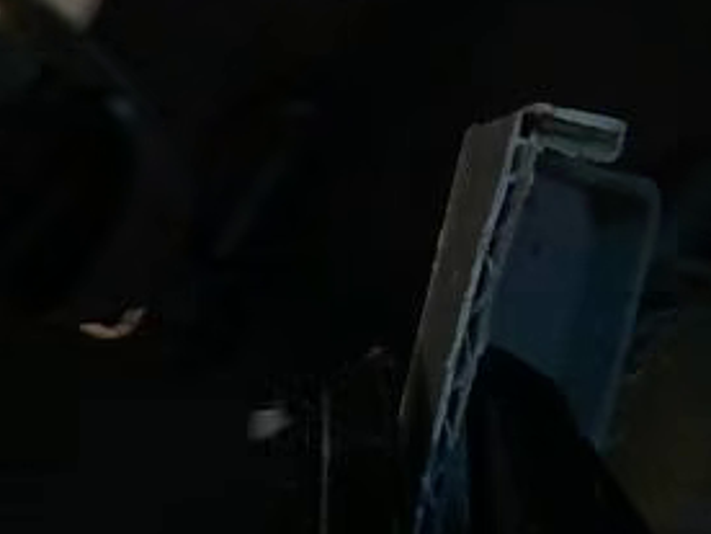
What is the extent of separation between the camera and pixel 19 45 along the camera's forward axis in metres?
0.315

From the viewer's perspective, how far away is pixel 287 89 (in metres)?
0.641

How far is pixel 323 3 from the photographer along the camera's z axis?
2.062ft

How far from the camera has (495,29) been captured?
1.975 ft
